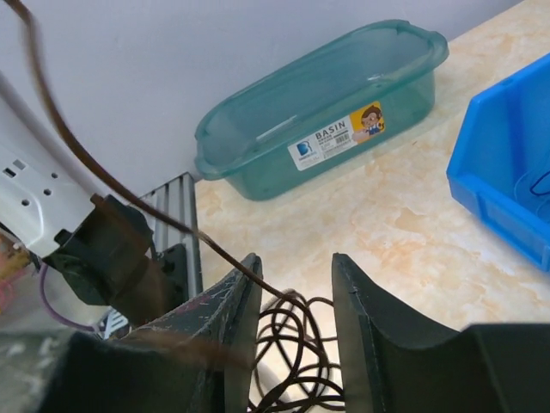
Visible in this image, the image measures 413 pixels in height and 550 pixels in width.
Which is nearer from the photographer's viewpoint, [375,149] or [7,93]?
[375,149]

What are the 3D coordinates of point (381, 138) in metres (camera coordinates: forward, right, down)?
(0.481, 0.141, -0.089)

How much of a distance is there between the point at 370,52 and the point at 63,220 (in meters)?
0.514

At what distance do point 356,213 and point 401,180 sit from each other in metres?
0.067

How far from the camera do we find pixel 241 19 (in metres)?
0.589

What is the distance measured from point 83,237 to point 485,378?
1.242ft

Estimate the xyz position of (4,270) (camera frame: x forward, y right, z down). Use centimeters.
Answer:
(69.4, -47.4, 11.3)

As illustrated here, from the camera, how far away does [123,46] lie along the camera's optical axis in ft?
1.900

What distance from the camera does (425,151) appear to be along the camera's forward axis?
44.3cm

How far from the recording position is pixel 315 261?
0.398 metres

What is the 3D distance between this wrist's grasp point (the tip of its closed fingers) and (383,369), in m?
0.090

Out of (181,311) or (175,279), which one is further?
(175,279)

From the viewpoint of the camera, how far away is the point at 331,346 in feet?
1.041

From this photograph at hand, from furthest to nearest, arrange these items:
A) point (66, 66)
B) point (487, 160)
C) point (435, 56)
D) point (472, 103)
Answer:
point (66, 66) > point (435, 56) > point (487, 160) > point (472, 103)

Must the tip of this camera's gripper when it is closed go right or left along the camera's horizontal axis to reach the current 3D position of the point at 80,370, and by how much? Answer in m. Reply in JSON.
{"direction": "left", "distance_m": 0.028}

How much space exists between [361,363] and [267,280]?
1.105ft

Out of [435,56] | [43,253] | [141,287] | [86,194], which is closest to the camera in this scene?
[43,253]

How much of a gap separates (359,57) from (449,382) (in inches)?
25.66

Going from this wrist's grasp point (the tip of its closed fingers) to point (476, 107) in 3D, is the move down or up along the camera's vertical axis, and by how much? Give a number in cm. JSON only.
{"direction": "up", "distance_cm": 10.0}

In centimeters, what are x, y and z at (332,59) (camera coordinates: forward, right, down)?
(62.4, 9.8, -24.8)

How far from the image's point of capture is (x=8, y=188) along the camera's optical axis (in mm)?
324

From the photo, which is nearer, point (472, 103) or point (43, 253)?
point (472, 103)

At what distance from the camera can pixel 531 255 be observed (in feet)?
0.844

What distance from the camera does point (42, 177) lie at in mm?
344

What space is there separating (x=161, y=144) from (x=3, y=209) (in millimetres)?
364

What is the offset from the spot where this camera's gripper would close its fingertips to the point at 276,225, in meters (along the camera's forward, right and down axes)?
(0.326, -0.007, 0.003)

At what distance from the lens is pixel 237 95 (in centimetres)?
64.3
